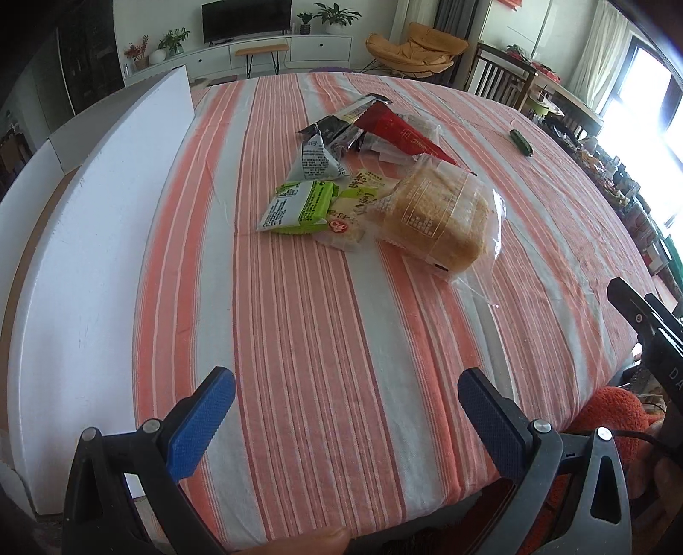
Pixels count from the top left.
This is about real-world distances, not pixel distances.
How far does point [509, 196] sit from point [410, 121]? Use a full sentence.
Taking depth into account, point [410, 121] and point [509, 196] are 15.8 cm apart.
camera to point [554, 325] distance pls
Tell me briefly.
Point [554, 325] lies at roughly 18.9 cm from the camera.
I need to know which is nearer the camera, point [410, 121] or point [202, 293]. Use a full sentence.
Comparing how far point [410, 121] and point [202, 293] are from the camera, the nearer is point [202, 293].
Which one is deeper in the image, point [231, 408] or point [267, 155]? Use a full sentence.
Between point [267, 155] and point [231, 408], the object deeper in the scene is point [267, 155].
Point [509, 196] further away than point [489, 315]? (yes/no)
Yes.
